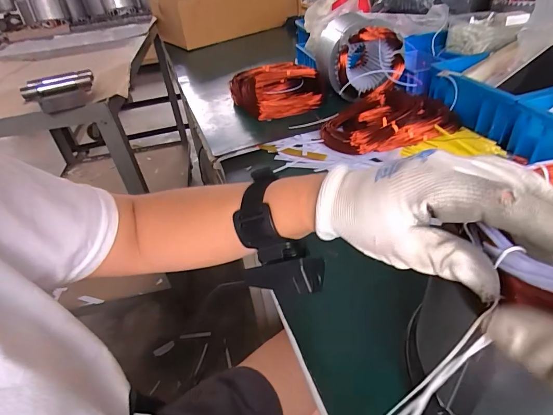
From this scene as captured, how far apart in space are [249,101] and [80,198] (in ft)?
1.700

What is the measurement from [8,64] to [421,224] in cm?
169.9

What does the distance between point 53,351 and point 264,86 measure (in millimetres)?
665

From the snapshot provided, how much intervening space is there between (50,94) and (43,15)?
136.2 centimetres

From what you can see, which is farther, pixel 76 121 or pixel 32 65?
pixel 32 65

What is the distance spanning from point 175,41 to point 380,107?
43.13 inches

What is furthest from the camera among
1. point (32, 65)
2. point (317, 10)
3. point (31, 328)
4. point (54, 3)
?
point (54, 3)

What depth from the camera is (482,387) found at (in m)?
0.229

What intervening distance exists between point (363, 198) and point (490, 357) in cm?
13.7

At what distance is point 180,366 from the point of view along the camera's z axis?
1136mm

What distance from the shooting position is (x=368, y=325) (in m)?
0.404

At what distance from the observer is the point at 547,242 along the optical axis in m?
0.151

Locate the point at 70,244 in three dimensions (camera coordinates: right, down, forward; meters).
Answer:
(-0.157, 0.028, 0.264)

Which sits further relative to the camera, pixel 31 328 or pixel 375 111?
pixel 375 111

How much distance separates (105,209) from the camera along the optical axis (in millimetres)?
294

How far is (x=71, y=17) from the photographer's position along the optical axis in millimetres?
1807

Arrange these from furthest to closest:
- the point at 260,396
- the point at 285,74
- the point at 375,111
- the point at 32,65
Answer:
the point at 32,65 > the point at 285,74 > the point at 375,111 > the point at 260,396

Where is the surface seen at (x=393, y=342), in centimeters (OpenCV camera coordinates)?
(13.4, 15.4, 39.5)

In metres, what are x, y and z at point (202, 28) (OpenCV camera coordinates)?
(-0.279, -0.673, 1.302)

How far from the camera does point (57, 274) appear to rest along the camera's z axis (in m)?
0.266

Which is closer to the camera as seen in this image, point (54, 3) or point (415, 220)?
point (415, 220)

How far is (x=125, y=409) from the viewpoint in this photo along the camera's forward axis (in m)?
0.272

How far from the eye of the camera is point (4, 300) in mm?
216
